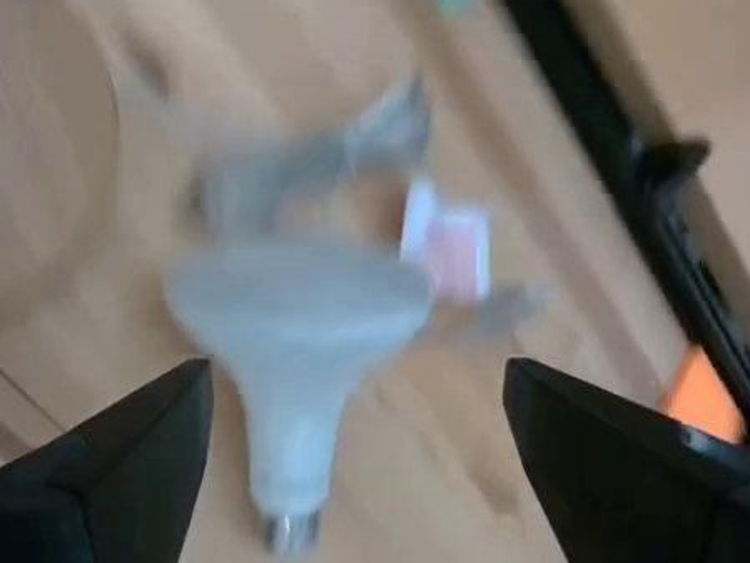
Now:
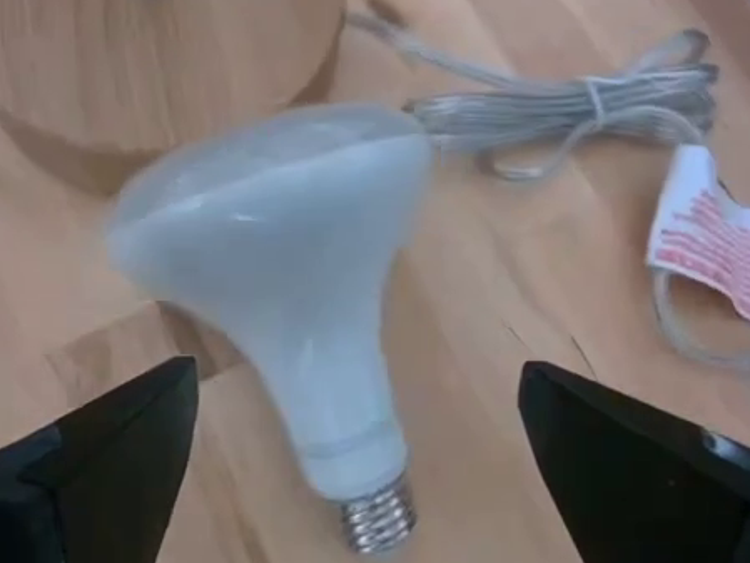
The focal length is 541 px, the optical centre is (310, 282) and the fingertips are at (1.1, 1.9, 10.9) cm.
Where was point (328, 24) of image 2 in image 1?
[107, 117]
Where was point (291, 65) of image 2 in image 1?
[87, 172]
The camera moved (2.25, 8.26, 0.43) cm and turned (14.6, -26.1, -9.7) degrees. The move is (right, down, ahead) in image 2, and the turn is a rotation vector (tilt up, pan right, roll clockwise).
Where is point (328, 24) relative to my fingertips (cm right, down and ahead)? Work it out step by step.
In image 1: (107, 117)
Lens distortion: small
Corrected for the turn = (107, 117) rotated by (-14.6, 26.1, 9.7) degrees = (382, 257)
Disparity in y = 257 - 24 = 233 px
Pixels from centre = 257 - 282 = -25 px
Depth = (focal length * move down - pixels from centre * move ahead) / disparity = (541 * 8.26 - (-25) * 0.43) / 233 = (4468.66 - (-10.75)) / 233 = 4479.41 / 233 = 19.2 cm
Right of the camera = (x - centre x) * depth / focal length = (328 - 310) * 19.2 / 541 = 0.6 cm
Down from the camera = (y - centre y) * depth / focal length = (24 - 282) * 19.2 / 541 = -9.2 cm
Offset = (right, down, depth) - fingertips = (0.6, -9.2, 19.2) - (1.1, 1.9, 10.9) = (-0.5, -11.1, 8.3) cm
Would the fingertips close on that exact spot? no
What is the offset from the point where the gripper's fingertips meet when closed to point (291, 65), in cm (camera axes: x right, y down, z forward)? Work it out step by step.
In image 1: (87, 172)
Lens distortion: small
Corrected for the turn = (87, 172) rotated by (-14.6, 26.1, 9.7) degrees = (355, 303)
Disparity in y = 303 - 65 = 238 px
Pixels from centre = 303 - 282 = 21 px
Depth = (focal length * move down - pixels from centre * move ahead) / disparity = (541 * 8.26 - 21 * 0.43) / 238 = (4468.66 - 9.03) / 238 = 4459.63 / 238 = 18.7 cm
Right of the camera = (x - centre x) * depth / focal length = (291 - 310) * 18.7 / 541 = -0.7 cm
Down from the camera = (y - centre y) * depth / focal length = (65 - 282) * 18.7 / 541 = -7.5 cm
Offset = (right, down, depth) - fingertips = (-0.7, -7.5, 18.7) - (1.1, 1.9, 10.9) = (-1.8, -9.4, 7.8) cm
Would the fingertips close on that exact spot? no
